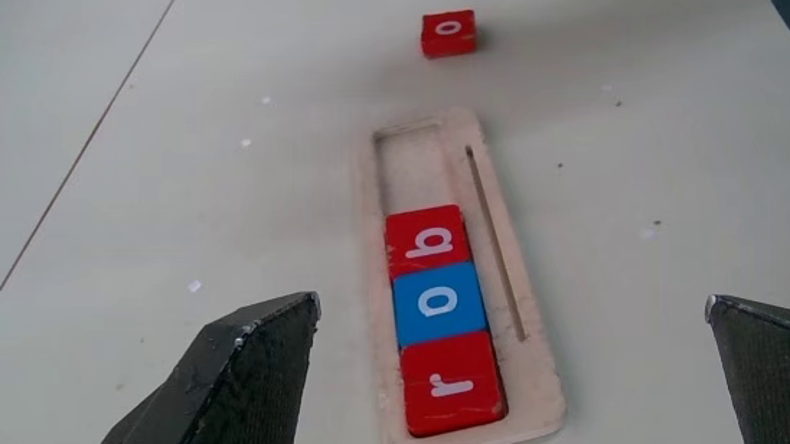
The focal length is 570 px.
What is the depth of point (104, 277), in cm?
23.3
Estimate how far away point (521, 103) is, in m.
0.27
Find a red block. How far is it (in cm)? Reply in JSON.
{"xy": [453, 391], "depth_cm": 17.5}
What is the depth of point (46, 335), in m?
0.22
